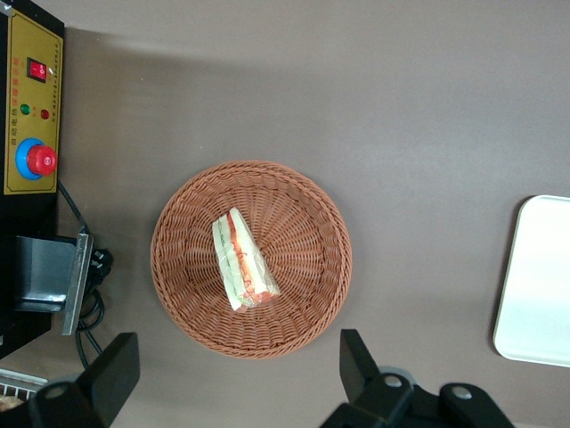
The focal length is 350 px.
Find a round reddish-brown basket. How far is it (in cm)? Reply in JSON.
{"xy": [303, 205], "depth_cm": 52.7}
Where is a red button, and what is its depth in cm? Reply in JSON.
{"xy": [36, 160], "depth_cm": 47.6}
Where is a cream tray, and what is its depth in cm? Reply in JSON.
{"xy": [534, 275], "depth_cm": 53.4}
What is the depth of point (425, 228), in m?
0.536
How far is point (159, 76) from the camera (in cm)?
52.9
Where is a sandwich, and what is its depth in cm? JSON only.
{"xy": [241, 263], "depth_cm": 48.4}
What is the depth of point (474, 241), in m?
0.535
